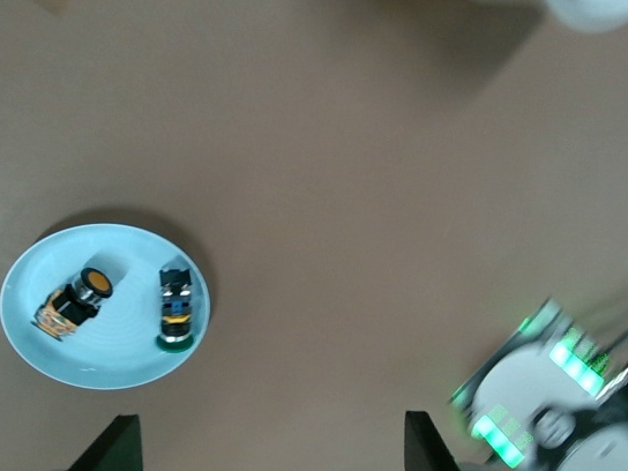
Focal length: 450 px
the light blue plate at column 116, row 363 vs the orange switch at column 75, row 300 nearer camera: The orange switch.
